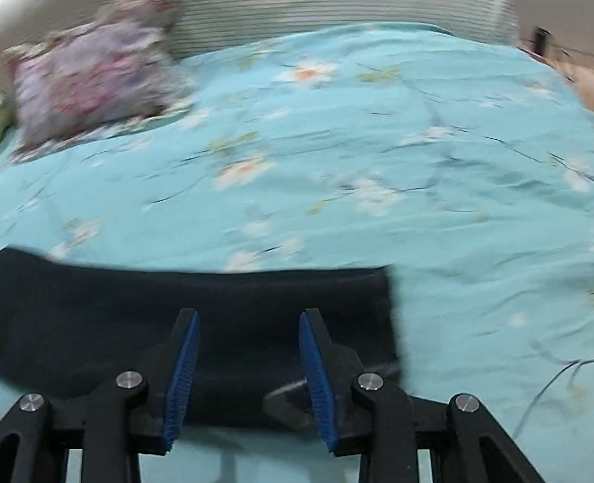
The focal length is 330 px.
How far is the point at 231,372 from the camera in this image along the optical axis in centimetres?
17.3

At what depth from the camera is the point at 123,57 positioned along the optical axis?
1.512 ft

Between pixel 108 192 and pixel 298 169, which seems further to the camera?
pixel 108 192

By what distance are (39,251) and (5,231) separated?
4.99 inches

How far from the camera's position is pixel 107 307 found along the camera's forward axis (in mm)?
233

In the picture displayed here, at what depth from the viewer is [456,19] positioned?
51.5 cm

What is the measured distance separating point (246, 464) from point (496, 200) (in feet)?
0.908

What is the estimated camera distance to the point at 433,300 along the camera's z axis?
8.02 inches

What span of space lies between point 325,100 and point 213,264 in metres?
0.290

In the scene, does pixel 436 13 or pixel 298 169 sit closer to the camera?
pixel 298 169

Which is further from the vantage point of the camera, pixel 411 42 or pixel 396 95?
pixel 411 42

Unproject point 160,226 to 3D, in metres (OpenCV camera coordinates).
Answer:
(-0.136, -0.014, 0.313)

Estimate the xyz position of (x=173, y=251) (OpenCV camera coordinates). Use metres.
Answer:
(-0.108, 0.009, 0.278)

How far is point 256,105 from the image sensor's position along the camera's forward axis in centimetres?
45.2

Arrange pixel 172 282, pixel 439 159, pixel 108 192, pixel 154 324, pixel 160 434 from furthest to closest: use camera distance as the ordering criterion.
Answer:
pixel 108 192 > pixel 439 159 > pixel 172 282 > pixel 154 324 > pixel 160 434

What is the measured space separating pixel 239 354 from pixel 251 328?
18 mm

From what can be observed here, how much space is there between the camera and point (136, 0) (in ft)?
1.471

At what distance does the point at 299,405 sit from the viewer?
15.5 centimetres

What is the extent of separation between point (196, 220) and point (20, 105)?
22.93 inches

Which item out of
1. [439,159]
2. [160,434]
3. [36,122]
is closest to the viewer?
[160,434]

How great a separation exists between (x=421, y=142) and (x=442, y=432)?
0.313 m

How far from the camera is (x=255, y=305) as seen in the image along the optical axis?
0.207 m

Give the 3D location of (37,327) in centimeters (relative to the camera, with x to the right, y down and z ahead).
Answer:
(-23.3, 8.2, 22.8)
